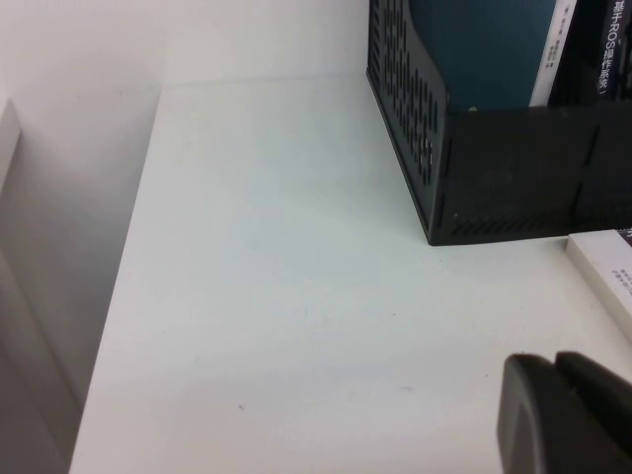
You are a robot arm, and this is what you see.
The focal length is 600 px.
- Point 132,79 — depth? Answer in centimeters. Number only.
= 52.4
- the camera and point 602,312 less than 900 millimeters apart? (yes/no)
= Yes.
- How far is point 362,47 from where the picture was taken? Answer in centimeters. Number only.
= 54.2
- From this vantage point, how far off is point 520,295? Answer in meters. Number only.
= 0.355
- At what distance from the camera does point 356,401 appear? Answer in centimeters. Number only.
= 28.7
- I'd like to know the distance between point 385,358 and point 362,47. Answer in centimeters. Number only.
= 33.5
